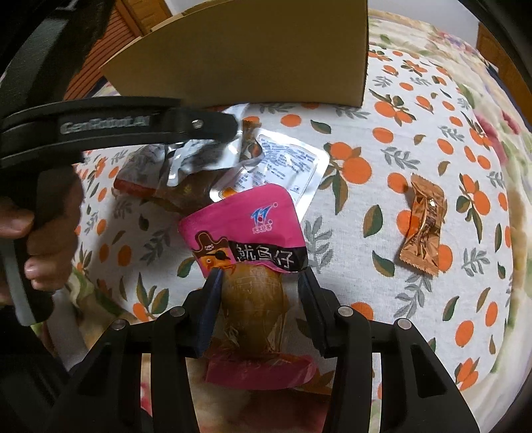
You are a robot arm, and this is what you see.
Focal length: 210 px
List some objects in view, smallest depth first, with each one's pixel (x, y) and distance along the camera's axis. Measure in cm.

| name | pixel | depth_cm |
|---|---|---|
| brown candy wrapper | [419, 249] | 10.4 |
| silver snack package | [196, 156] | 14.1 |
| silver snack package | [293, 164] | 14.9 |

